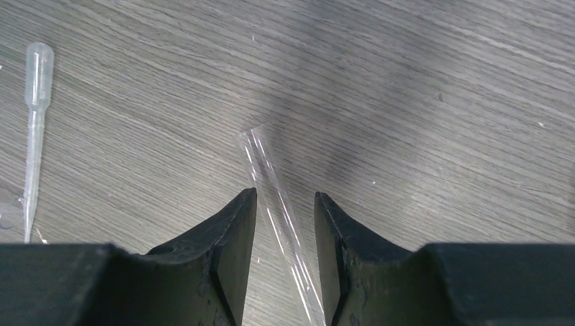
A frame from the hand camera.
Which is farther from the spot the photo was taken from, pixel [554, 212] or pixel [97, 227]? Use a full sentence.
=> Between pixel [554, 212] and pixel [97, 227], the one lying at greater depth is pixel [97, 227].
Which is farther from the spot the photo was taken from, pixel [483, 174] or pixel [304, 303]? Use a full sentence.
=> Between pixel [483, 174] and pixel [304, 303], the one lying at greater depth is pixel [304, 303].
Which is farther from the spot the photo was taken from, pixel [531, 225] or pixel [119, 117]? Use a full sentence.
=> Between pixel [531, 225] and pixel [119, 117], the one lying at greater depth is pixel [119, 117].
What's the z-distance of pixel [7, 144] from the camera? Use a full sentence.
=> From the lens, pixel [7, 144] is about 199 mm away.
